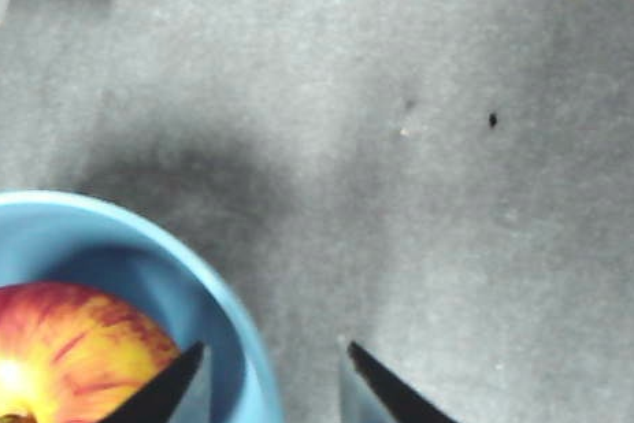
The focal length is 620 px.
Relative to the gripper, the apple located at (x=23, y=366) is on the left.
